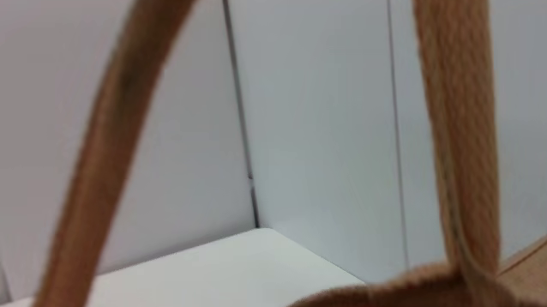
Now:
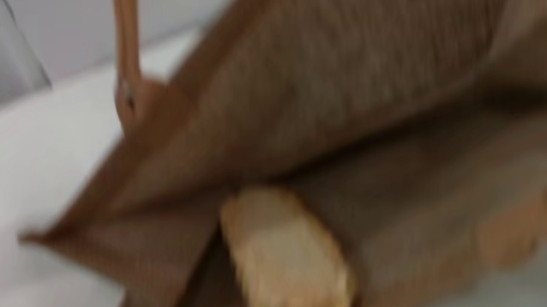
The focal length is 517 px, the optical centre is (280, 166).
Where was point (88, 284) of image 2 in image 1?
out of view
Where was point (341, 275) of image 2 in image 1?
out of view
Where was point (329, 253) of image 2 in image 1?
out of view
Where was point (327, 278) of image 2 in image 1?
out of view
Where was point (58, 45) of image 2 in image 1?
[31, 258]
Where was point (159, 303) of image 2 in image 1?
out of view
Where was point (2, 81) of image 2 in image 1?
out of view
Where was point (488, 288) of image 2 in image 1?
out of view
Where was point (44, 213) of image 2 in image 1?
out of view
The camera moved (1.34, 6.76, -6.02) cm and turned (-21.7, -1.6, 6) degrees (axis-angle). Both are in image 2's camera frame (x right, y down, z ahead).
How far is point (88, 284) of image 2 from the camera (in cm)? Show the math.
Match in image 1: out of view, so can't triangulate
Depth ≈ 40.2 cm
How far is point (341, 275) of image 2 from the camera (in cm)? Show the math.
Match in image 1: out of view, so can't triangulate
Depth ≈ 29.3 cm
